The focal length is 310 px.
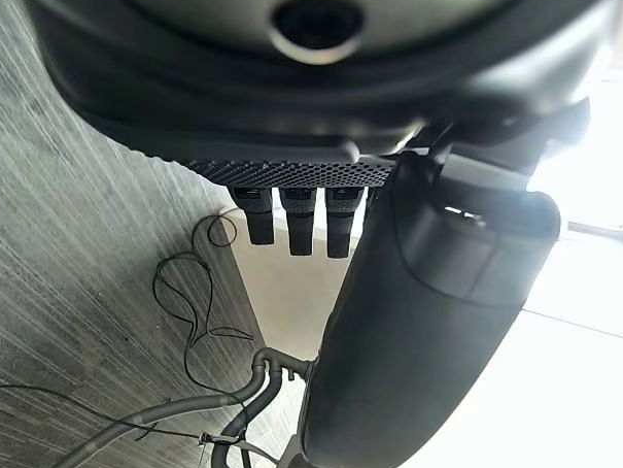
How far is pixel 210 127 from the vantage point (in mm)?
64

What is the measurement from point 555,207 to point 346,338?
0.059 metres

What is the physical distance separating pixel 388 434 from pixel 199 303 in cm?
124.1

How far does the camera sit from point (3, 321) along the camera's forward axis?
0.673 metres

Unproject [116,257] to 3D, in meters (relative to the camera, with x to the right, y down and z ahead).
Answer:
(-0.533, 0.065, 0.883)

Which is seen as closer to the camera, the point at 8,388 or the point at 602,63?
the point at 602,63

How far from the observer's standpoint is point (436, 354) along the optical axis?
7.5 centimetres

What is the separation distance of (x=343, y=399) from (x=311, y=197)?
0.089 meters

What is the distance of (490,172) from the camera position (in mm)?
59

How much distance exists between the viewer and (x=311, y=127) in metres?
0.062

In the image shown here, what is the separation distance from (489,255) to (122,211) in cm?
98.2

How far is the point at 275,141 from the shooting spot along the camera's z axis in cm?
6.6

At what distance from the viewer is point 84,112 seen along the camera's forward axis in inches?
2.58

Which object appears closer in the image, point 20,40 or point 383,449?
point 383,449

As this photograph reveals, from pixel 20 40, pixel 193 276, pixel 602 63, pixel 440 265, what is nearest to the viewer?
pixel 602 63

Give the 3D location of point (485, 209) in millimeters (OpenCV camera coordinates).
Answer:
(35, -5, 61)

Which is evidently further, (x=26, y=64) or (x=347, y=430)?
(x=26, y=64)

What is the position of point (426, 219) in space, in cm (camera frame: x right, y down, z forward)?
(2.4, -0.3, 6.5)

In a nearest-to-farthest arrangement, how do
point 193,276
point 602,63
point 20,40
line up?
point 602,63
point 20,40
point 193,276

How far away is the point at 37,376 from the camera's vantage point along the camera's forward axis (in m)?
0.750

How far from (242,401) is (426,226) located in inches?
34.99

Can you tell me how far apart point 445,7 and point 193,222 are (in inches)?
45.85

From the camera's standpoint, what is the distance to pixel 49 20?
0.166 feet
